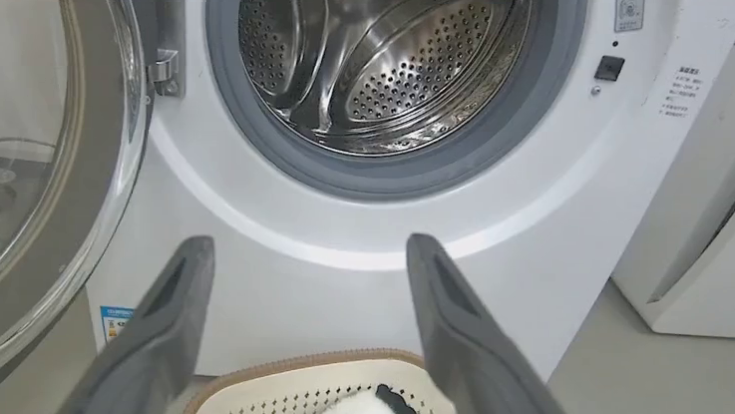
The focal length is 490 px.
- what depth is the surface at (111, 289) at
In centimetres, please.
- 53.7 cm
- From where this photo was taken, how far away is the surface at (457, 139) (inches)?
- 20.8 in
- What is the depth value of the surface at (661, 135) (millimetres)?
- 501 mm
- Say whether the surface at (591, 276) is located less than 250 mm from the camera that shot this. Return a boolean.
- false
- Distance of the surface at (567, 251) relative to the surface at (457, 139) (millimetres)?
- 183 mm
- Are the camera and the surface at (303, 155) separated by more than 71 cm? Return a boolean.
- false
